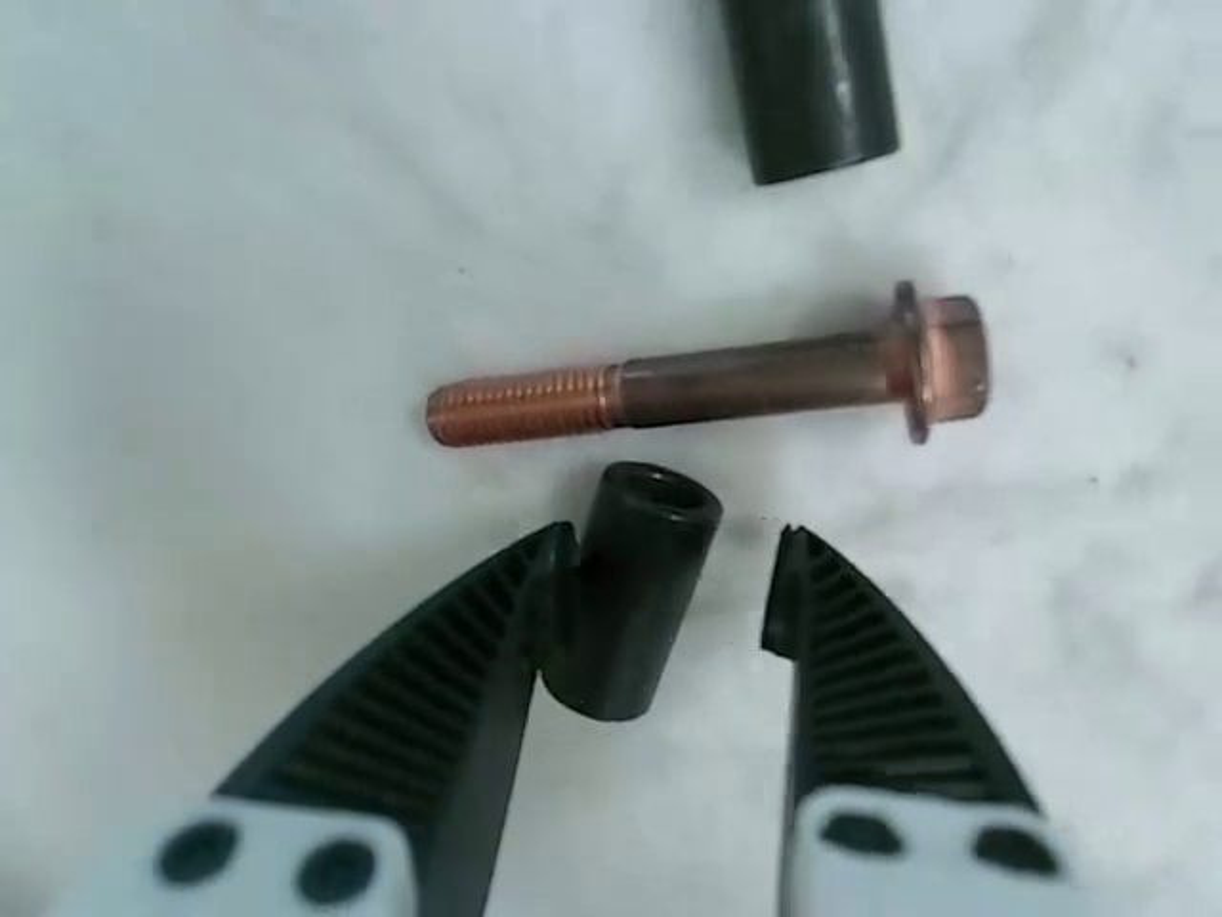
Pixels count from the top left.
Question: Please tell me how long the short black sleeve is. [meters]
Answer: 0.039

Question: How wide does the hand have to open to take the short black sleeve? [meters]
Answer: 0.018

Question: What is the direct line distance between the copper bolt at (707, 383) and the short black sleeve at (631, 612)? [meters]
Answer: 0.035

